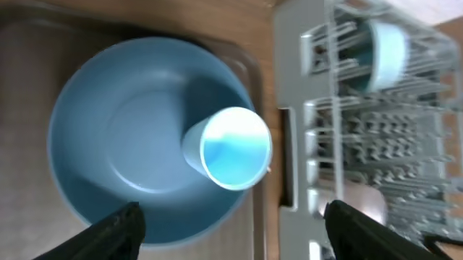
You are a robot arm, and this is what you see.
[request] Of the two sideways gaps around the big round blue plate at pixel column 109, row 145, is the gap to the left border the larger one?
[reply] No.
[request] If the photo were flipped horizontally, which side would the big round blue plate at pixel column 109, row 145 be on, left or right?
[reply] Right.
